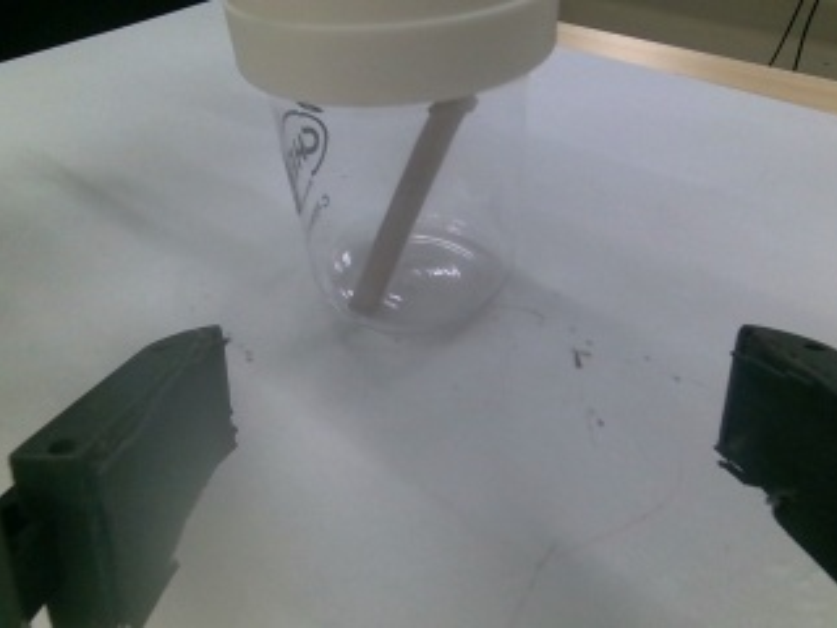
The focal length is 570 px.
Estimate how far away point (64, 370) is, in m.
0.189
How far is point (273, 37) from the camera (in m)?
0.119
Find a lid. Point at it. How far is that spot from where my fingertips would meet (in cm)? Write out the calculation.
Where the fingertips would meet: at (470, 346), depth ≈ 11.2 cm
Lid: at (323, 51), depth ≈ 11.5 cm
Ahead = object depth - fingertip depth = 11.5 - 11.2 = 0.3 cm
Right of the fingertips ≈ -3.0 cm
Down from the fingertips ≈ -6.0 cm
Straight-line distance = √(ahead² + right² + down²) = √(0.3² + (-3.0)² + (-6.0)²) = 6.7 cm
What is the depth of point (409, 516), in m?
0.145
